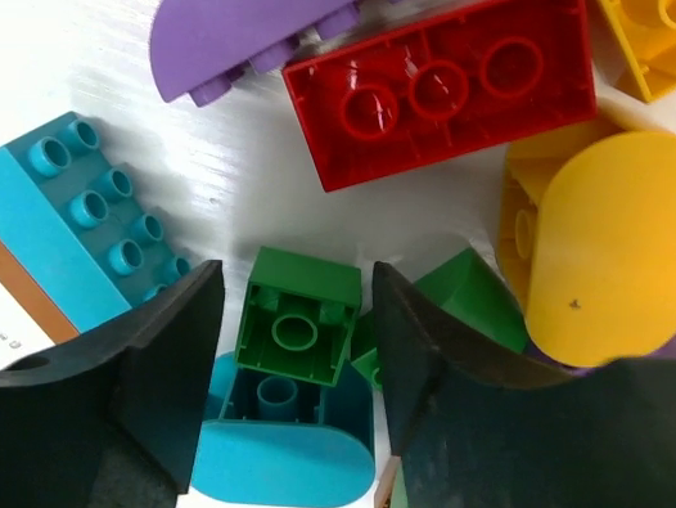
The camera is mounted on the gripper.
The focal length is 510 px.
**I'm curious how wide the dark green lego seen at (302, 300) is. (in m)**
0.031 m.

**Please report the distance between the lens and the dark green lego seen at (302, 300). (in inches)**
5.7 in.

